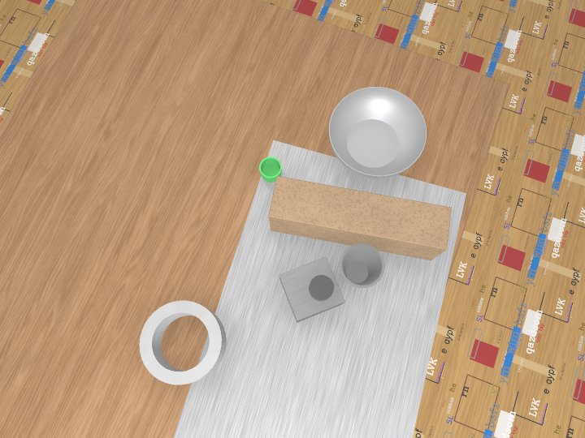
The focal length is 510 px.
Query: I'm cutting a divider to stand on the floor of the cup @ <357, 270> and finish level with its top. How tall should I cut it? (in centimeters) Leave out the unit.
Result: 5.6
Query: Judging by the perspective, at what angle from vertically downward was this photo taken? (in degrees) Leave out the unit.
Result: 15
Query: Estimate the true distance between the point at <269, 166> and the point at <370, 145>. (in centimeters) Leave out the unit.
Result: 16.0
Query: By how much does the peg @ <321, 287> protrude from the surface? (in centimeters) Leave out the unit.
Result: 1.7
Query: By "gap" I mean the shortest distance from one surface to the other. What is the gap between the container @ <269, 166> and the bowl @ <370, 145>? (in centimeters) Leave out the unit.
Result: 7.9
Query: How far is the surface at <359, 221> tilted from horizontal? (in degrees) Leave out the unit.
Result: 0
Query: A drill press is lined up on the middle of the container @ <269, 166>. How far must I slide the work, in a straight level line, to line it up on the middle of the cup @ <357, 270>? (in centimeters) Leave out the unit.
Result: 20.1
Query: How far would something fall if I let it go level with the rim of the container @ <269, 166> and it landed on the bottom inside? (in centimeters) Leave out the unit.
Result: 2.1
